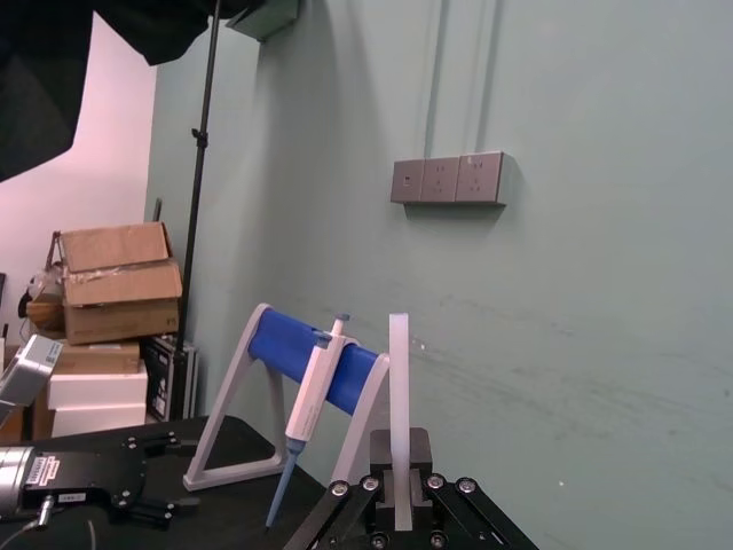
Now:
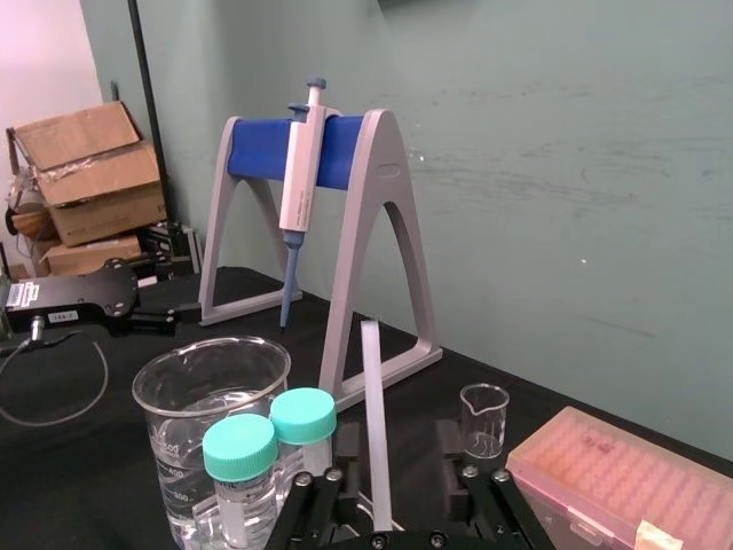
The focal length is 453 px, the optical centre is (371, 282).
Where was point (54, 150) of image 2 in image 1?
[89, 256]
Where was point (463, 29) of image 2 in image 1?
[472, 252]
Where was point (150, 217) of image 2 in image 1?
[157, 328]
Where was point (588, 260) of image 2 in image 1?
[563, 484]
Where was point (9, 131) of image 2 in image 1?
[56, 234]
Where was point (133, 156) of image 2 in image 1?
[158, 271]
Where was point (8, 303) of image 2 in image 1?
[28, 479]
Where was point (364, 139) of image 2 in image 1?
[373, 382]
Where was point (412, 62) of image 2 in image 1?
[426, 265]
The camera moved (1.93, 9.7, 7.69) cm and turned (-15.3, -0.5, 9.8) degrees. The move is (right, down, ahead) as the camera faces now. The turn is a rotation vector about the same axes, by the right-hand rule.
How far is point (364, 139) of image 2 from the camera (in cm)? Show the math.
In image 1: (373, 382)
Lens distortion: small
Corrected for the turn = (373, 382) rotated by (15.3, 0.5, -9.8) degrees = (383, 258)
Disparity in y = 258 - 139 = 119 px
Pixels from centre = 258 - 282 = -24 px
Depth = (focal length × move down - pixels from centre × move ahead) / disparity = (453 × 9.7 - (-24) × 7.69) / 119 = (4394.1 - (-184.56)) / 119 = 4578.66 / 119 = 38.5 cm
